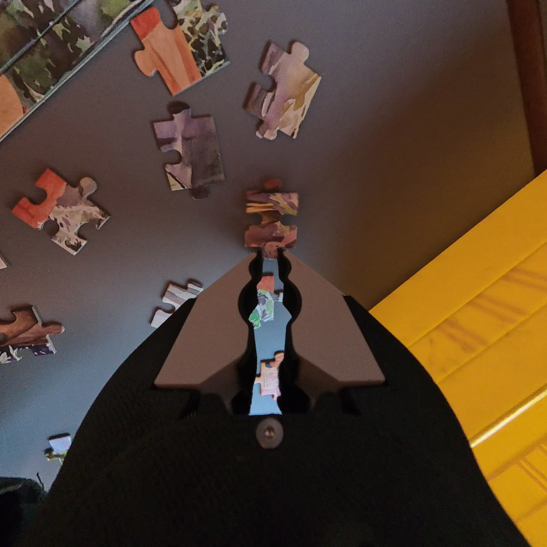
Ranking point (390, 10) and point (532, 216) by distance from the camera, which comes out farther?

point (532, 216)

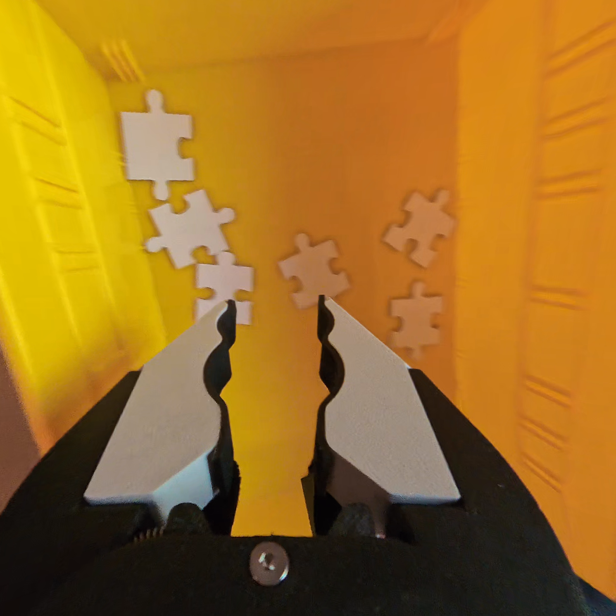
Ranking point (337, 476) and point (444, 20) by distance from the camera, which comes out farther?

point (444, 20)

